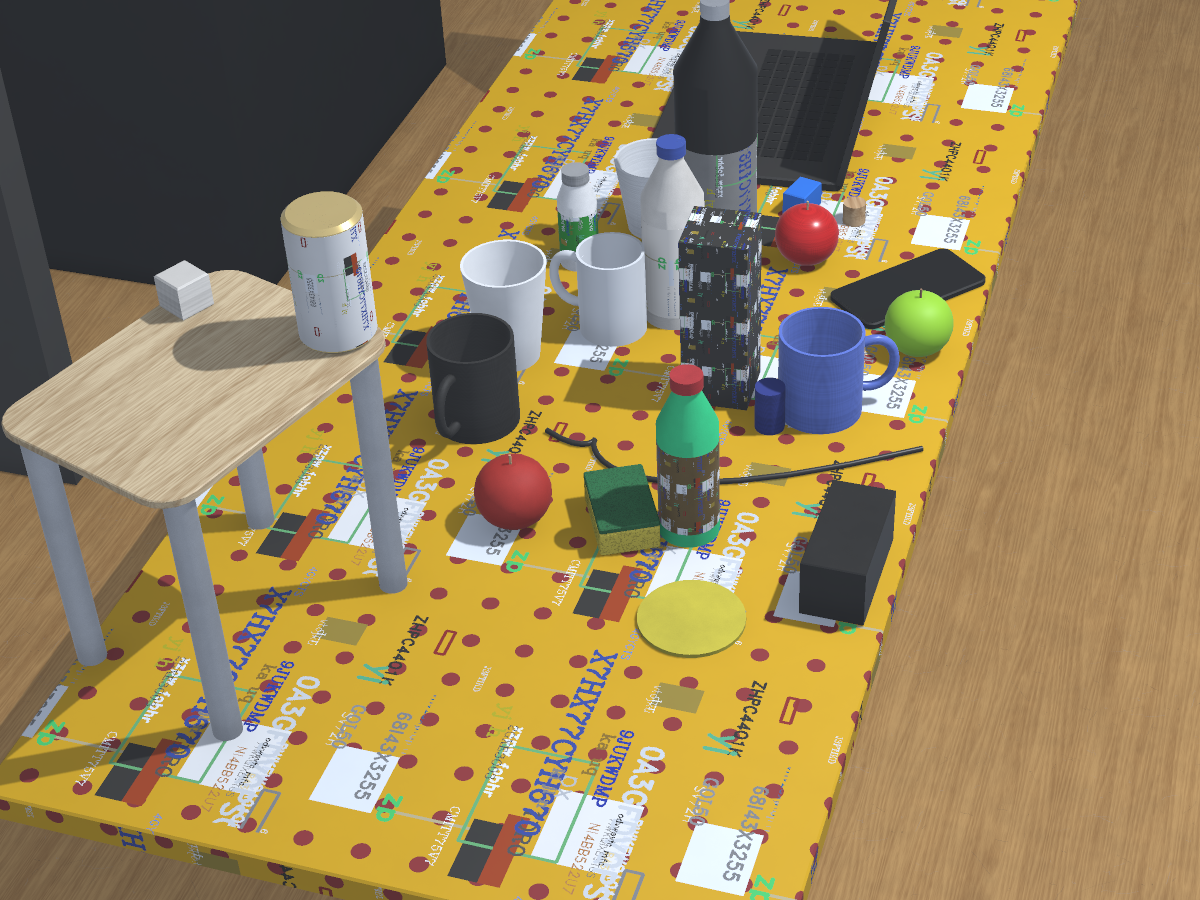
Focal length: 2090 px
(1) i need the depth for the block @ column 847, row 552
(Unit: feet) Round it. Tell me briefly.
Solution: About 6 ft.
(2) How far away does the box @ column 722, row 302 sit from the point where this was shot? (Unit: feet) Round it. Answer in a sentence.
Solution: It's 7 ft away.
(3) in the picture how much farther away pixel column 774, row 418 is than pixel column 164, row 327
(Unit: feet) Round it. Answer in a sentence.
Solution: Pixel column 774, row 418 is farther by 1 ft.
(4) How far off is the bottle @ column 688, row 462 from whoever took this picture? (Unit: feet) Round it. Answer in a sentence.
Solution: I'd say 6 ft.
